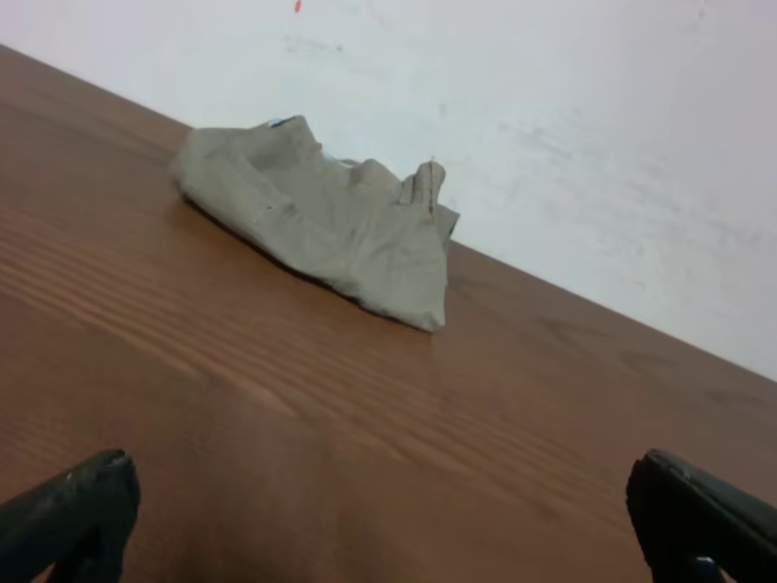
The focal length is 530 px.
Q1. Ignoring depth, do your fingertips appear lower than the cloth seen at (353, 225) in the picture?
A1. yes

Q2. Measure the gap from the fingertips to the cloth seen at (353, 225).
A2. 0.367 m

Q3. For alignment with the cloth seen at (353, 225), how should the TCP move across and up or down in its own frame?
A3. 0.029 m left, 0.074 m down

